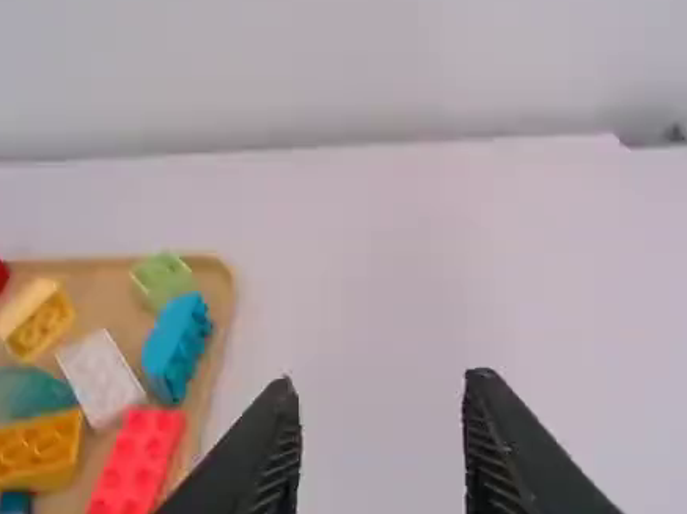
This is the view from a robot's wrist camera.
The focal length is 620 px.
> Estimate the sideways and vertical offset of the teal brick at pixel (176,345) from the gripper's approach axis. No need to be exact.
0.12 metres left and 0.17 metres down.
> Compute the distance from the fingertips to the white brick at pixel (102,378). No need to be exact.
0.32 metres.
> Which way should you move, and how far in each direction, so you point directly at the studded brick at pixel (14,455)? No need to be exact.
0.19 metres left and 0.19 metres down.
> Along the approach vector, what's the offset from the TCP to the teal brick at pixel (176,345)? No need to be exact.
0.21 metres.
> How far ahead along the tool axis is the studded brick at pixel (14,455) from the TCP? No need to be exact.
0.15 metres.
